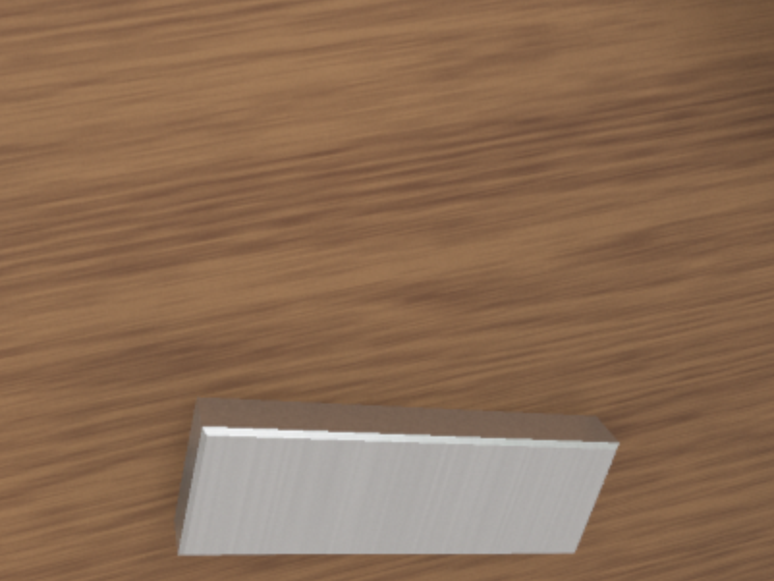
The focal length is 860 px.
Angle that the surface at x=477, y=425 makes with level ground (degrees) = 90 deg
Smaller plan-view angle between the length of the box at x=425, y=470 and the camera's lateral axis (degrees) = 14 deg
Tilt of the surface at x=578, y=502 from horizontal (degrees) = 0 deg
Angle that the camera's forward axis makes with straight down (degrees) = 33 deg
